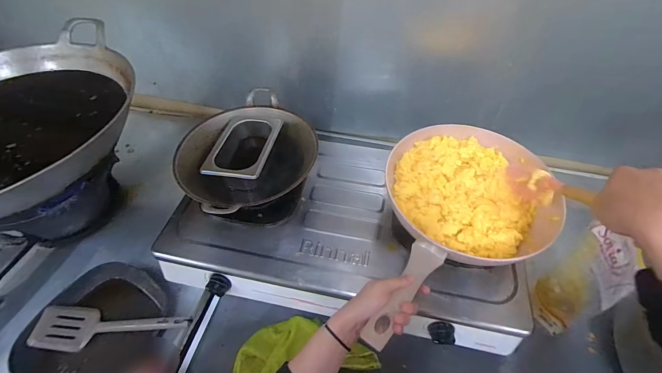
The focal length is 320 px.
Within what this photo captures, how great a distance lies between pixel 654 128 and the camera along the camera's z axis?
0.757m

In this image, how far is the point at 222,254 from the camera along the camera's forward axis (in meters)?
0.609

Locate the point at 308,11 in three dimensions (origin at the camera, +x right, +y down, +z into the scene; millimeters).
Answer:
(-51, -392, 715)

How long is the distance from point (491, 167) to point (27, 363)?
2.848 ft

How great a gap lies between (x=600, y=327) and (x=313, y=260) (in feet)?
1.814

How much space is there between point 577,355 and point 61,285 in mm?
975

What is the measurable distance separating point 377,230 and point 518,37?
0.513 meters

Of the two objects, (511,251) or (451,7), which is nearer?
(511,251)

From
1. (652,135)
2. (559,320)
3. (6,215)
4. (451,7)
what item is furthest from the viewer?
(652,135)

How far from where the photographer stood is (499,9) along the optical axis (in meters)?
0.655

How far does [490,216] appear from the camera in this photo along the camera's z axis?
574 millimetres

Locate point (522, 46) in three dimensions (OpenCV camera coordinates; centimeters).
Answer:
(41.8, -30.5, 69.7)

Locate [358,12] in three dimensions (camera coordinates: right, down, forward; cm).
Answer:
(6.0, -37.3, 68.7)

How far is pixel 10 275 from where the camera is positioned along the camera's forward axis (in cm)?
62.1

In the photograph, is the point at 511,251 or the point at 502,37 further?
the point at 502,37

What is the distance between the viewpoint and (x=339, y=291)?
21.98 inches

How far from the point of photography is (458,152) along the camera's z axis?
0.641 m

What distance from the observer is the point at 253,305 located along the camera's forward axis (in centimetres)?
64.0

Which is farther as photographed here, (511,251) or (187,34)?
(187,34)

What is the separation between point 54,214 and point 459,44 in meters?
0.914

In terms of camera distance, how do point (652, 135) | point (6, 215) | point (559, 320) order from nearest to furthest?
point (6, 215) < point (559, 320) < point (652, 135)

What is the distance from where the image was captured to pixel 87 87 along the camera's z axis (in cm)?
78.2

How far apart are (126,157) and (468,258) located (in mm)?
925
